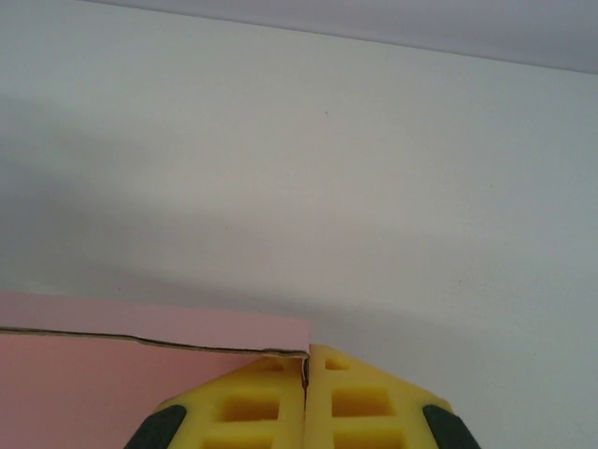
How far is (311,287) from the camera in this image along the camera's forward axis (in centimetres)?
22.5

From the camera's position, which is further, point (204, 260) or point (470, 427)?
point (204, 260)

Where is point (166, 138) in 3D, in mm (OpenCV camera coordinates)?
(-117, -74, 319)

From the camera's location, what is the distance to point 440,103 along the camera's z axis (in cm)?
36.6

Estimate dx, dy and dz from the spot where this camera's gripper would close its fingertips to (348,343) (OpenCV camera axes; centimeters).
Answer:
(2.6, 3.1, 10.9)

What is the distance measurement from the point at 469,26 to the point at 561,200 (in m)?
0.292

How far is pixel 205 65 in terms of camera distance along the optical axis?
16.00 inches

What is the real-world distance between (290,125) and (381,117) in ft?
0.291

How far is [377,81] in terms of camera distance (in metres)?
0.391

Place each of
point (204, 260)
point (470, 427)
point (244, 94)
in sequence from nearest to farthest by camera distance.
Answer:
point (470, 427) < point (204, 260) < point (244, 94)

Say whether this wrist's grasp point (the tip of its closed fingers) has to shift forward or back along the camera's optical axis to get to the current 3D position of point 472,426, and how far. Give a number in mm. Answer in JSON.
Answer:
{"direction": "forward", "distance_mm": 83}

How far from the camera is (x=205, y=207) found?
267 millimetres

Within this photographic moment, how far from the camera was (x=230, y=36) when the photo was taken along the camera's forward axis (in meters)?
0.458

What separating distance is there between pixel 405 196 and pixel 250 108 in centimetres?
17.3

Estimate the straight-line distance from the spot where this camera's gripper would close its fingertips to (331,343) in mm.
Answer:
114

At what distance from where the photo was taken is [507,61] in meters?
0.468

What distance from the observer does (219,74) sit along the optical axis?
39.5cm

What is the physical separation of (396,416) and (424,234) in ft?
0.682

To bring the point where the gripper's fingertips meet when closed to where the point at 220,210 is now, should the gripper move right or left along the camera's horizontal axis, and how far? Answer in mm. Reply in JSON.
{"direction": "left", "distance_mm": 59}

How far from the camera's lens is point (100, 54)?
419 millimetres

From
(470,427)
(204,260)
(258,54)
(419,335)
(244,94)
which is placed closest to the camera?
(470,427)

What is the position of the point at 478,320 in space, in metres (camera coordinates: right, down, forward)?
(0.105, 0.057, 0.213)

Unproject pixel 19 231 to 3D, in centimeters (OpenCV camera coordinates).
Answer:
(-19.4, 0.5, 24.9)

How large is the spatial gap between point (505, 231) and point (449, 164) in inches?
2.97

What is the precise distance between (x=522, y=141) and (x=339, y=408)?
0.341m

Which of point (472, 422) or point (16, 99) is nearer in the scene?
point (472, 422)
